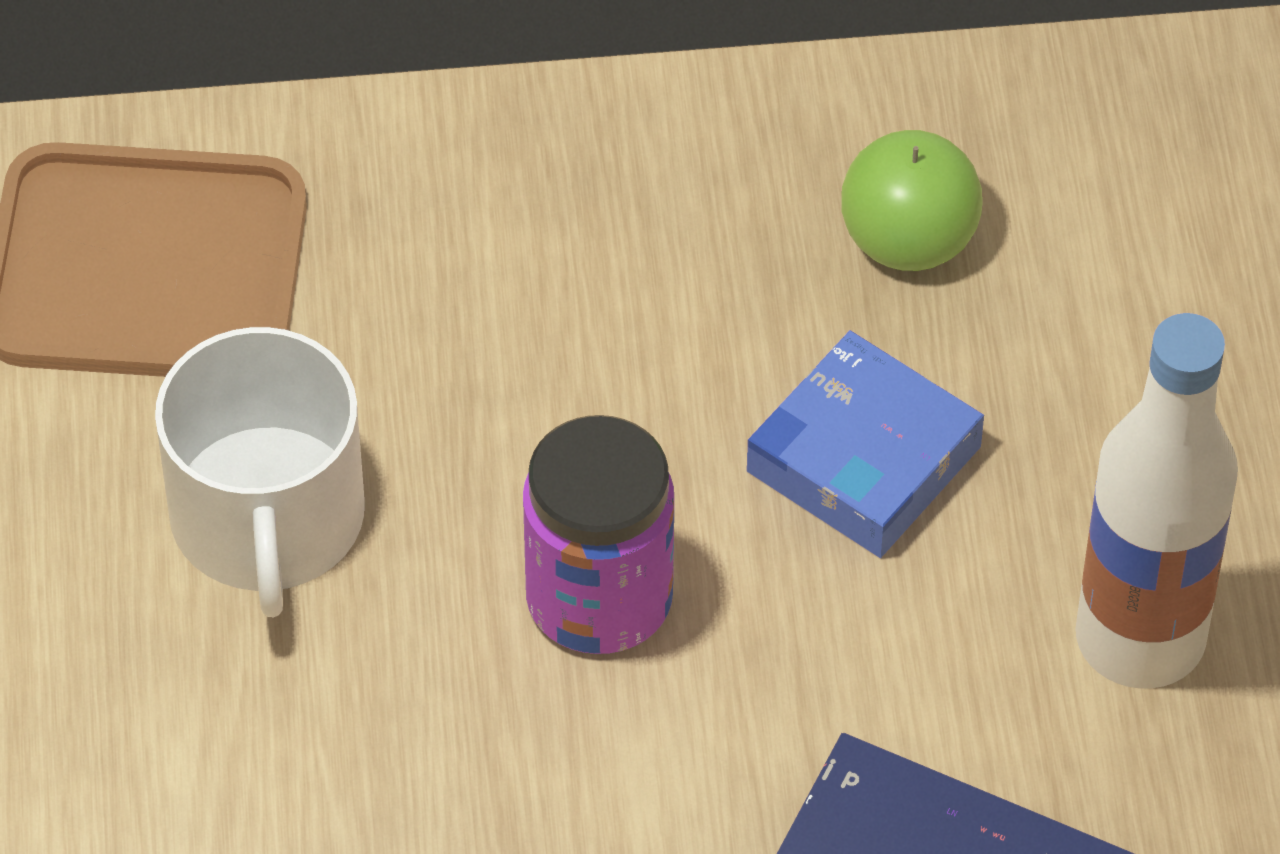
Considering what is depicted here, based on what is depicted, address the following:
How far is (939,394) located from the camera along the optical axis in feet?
7.62

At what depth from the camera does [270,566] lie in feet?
7.30

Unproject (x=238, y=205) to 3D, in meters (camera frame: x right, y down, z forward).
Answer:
(-0.194, -0.107, 2.415)

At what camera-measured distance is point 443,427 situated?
2.35 meters

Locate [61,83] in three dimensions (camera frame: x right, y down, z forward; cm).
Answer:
(-41.1, -24.4, 355.4)

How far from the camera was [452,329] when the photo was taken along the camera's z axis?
7.802ft

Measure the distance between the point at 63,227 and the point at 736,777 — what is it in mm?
440

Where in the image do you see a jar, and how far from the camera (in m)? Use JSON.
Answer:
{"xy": [599, 534], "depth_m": 2.193}

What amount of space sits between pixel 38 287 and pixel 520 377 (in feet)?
0.77

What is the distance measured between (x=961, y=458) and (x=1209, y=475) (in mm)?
204

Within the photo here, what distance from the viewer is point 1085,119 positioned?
244.9 centimetres

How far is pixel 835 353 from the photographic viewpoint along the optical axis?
233.6cm

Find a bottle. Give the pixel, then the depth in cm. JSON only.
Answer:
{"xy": [1160, 517], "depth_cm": 215.3}

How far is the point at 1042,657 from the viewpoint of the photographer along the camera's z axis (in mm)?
2277

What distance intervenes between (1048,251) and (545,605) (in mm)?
326

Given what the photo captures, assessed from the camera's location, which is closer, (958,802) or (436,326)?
(958,802)

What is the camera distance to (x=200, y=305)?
7.814 feet

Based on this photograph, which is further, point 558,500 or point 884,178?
point 884,178

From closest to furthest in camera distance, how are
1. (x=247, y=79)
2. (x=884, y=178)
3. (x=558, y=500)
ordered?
(x=558, y=500)
(x=884, y=178)
(x=247, y=79)
